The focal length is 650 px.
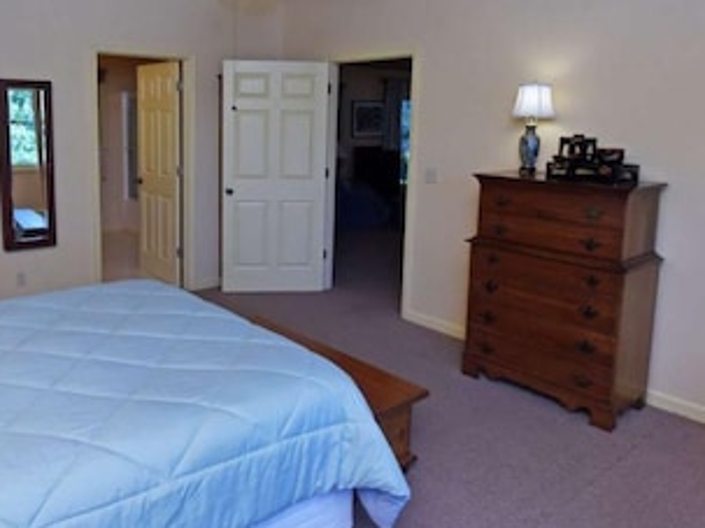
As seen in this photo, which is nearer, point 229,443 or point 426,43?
point 229,443

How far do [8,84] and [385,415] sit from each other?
3481 millimetres

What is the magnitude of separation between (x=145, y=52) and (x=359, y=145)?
15.9 feet

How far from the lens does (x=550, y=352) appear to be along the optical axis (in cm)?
365

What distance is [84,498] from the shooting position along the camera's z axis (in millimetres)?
1567

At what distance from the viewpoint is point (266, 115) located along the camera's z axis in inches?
205

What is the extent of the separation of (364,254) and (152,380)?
4962 millimetres

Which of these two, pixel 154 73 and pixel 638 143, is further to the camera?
pixel 154 73

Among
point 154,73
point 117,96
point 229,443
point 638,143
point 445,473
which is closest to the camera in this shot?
point 229,443

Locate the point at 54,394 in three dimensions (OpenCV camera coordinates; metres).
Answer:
(-0.91, 0.39, 1.91)

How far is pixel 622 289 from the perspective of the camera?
3.36 m

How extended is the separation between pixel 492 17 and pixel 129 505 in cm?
361

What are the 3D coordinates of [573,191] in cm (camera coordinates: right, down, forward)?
(110, -39, 344)

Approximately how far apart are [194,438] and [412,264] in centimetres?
328

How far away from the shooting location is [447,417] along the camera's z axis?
137 inches

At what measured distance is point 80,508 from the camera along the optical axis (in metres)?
1.56

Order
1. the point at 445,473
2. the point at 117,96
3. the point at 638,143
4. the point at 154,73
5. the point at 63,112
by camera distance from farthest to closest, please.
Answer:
the point at 117,96 > the point at 154,73 > the point at 63,112 > the point at 638,143 > the point at 445,473

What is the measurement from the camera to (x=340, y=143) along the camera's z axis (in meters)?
9.19

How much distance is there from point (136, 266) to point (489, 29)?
392cm

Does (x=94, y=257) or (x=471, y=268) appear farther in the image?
(x=94, y=257)

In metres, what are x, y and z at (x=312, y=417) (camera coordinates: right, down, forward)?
(-0.14, 0.48, 2.11)

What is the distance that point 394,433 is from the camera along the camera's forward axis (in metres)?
2.75

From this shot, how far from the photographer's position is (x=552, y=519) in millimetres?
2751
